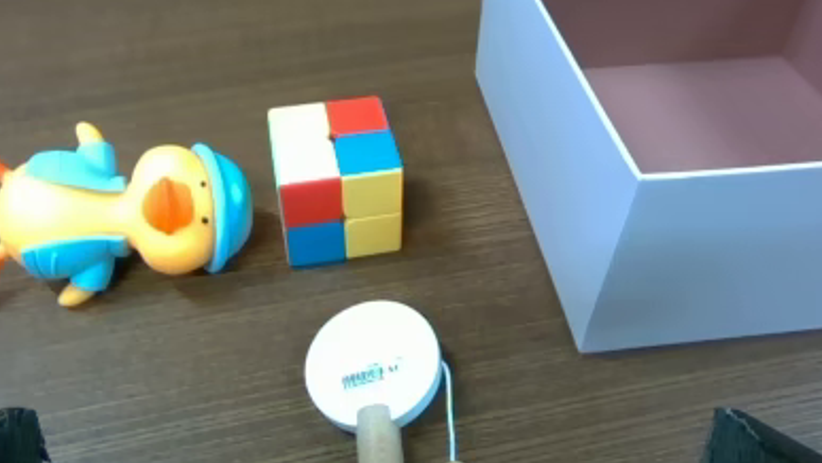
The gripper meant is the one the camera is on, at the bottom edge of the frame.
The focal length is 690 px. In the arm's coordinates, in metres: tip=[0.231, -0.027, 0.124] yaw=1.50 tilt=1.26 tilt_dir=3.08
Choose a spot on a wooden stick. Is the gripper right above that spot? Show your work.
Wooden stick: at (374, 379)
Going straight down, the gripper lands: below the picture
Error right in the picture ≈ -0.001 m
Error up in the picture ≈ 0.086 m
Picture right, in the arm's axes = (cos(yaw), sin(yaw)) = (cos(1.50), sin(1.50)) = (0.071, 0.997)
Picture up, in the arm's axes = (-sin(yaw), cos(yaw)) = (-0.997, 0.071)
Move = error right * picture right + error up * picture up = -0.001 * (0.071, 0.997) + 0.086 * (-0.997, 0.071) = (-0.086, 0.005) m
Target = tip + move = (0.231, -0.027) + (-0.086, 0.005) = (0.145, -0.022) m
Length of the move = sqrt((-0.086)^2 + 0.005^2) = 0.086 m
Lined up (within 0.02 m)? 0.086 >= 0.02, so no
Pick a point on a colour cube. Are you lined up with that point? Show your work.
Colour cube: at (338, 181)
Going straight down, the gripper lands: below the picture
Error right in the picture ≈ -0.016 m
Error up in the picture ≈ 0.152 m
Picture right, in the arm's axes = (cos(yaw), sin(yaw)) = (cos(1.50), sin(1.50)) = (0.071, 0.997)
Picture up, in the arm's axes = (-sin(yaw), cos(yaw)) = (-0.997, 0.071)
Move = error right * picture right + error up * picture up = -0.016 * (0.071, 0.997) + 0.152 * (-0.997, 0.071) = (-0.153, -0.005) m
Target = tip + move = (0.231, -0.027) + (-0.153, -0.005) = (0.078, -0.032) m
Length of the move = sqrt((-0.153)^2 + (-0.005)^2) = 0.153 m
Lined up (within 0.02 m)? 0.153 >= 0.02, so no
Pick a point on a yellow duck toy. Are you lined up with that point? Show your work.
Yellow duck toy: at (98, 215)
Going straight down, the gripper lands: below the picture
Error right in the picture ≈ -0.109 m
Error up in the picture ≈ 0.143 m
Picture right, in the arm's axes = (cos(yaw), sin(yaw)) = (cos(1.50), sin(1.50)) = (0.071, 0.997)
Picture up, in the arm's axes = (-sin(yaw), cos(yaw)) = (-0.997, 0.071)
Move = error right * picture right + error up * picture up = -0.109 * (0.071, 0.997) + 0.143 * (-0.997, 0.071) = (-0.150, -0.099) m
Target = tip + move = (0.231, -0.027) + (-0.150, -0.099) = (0.081, -0.126) m
Length of the move = sqrt((-0.150)^2 + (-0.099)^2) = 0.180 m
Lined up (within 0.02 m)? 0.180 >= 0.02, so no
